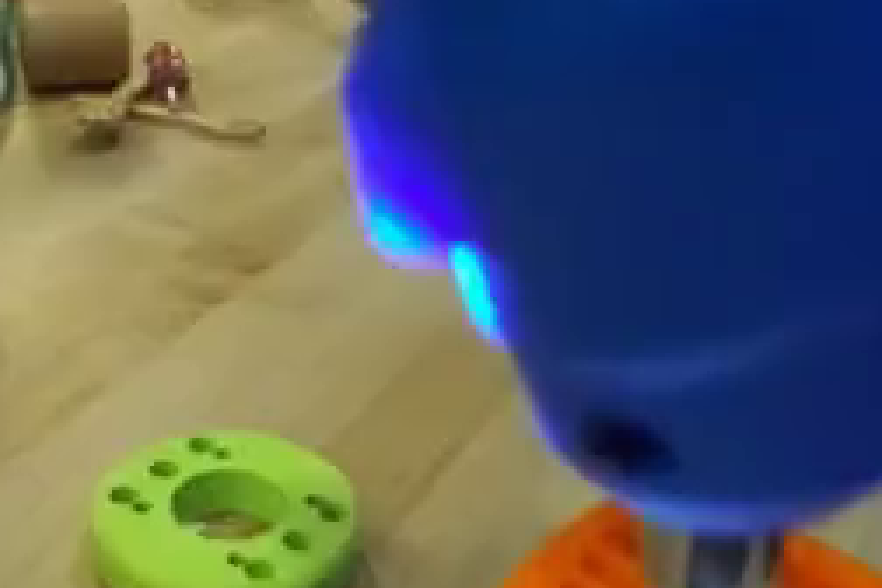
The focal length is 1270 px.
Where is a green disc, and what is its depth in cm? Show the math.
Pixel: (225, 523)
Opposite edges: (92, 533), (355, 533)
Size in pixels = 355 − 92 = 263 px
True size ≈ 8.3 cm
Distance = focal length × true size / size in pixels = 1270 × 8.3 / 263 = 40.1 cm
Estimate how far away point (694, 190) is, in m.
0.07
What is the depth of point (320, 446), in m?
0.49
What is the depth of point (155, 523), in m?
0.41
